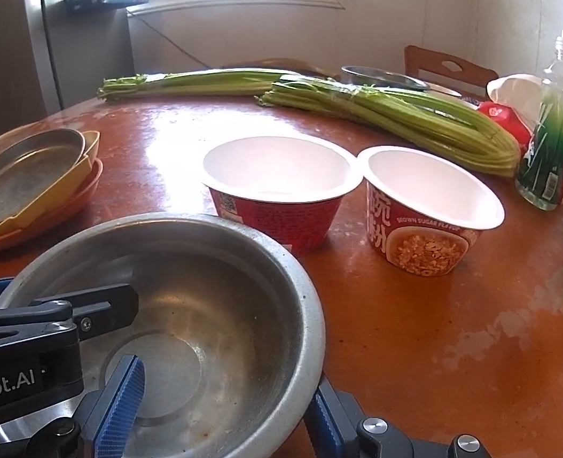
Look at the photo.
Input: nearer the camera? the surface at 180,270 or the surface at 76,68
Output: The surface at 180,270.
Input: nearer the camera? the surface at 107,175 or the surface at 130,235
Output: The surface at 130,235.
Input: nearer the camera? the surface at 77,179 or the surface at 200,247
Output: The surface at 200,247.
Input: Tell me the distance between the camera and the surface at 202,406.
Output: 121 millimeters.
